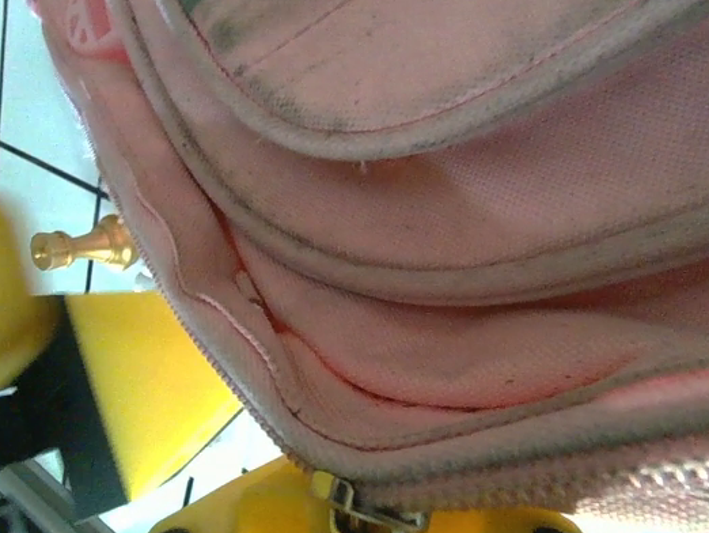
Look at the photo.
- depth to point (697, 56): 0.068m
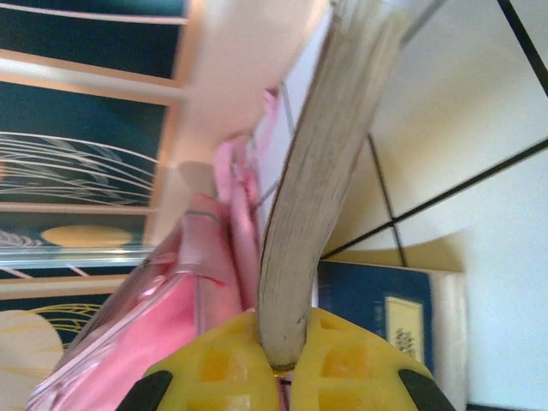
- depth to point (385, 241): 0.214m
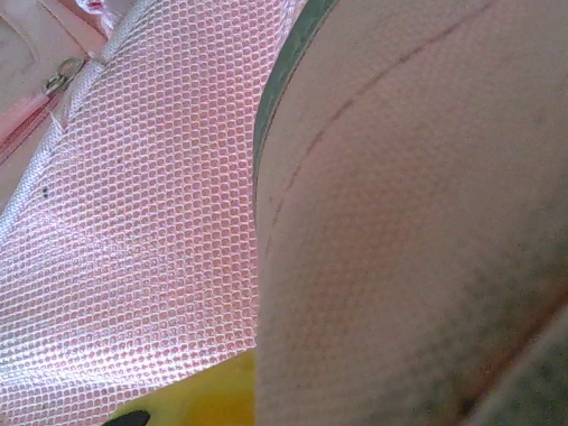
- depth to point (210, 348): 0.149m
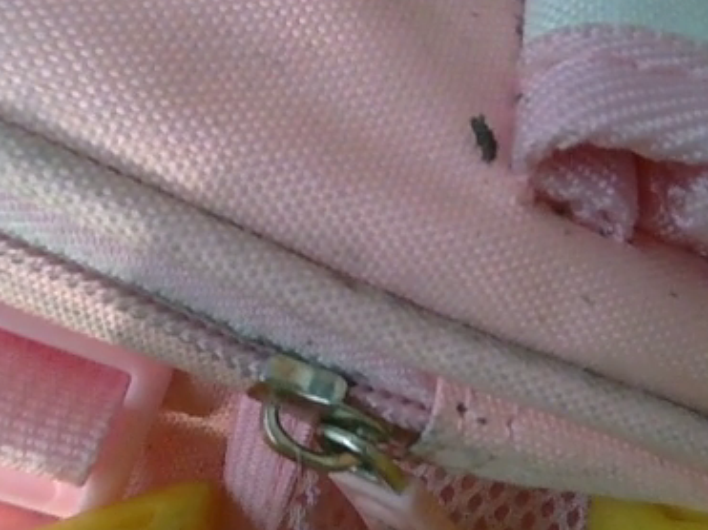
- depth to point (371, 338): 0.064m
